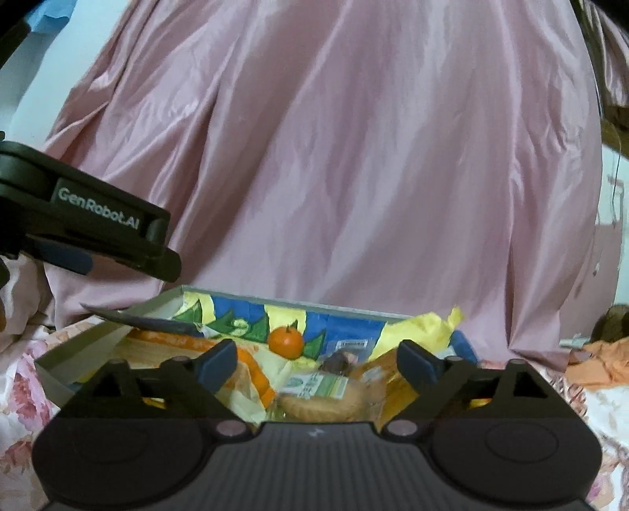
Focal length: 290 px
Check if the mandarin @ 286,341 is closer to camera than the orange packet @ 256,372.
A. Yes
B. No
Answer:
B
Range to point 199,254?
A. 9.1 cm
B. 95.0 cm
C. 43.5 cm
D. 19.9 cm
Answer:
C
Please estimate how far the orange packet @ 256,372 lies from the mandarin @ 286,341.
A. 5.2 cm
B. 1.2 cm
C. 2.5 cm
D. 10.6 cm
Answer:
D
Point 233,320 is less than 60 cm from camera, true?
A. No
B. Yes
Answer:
B
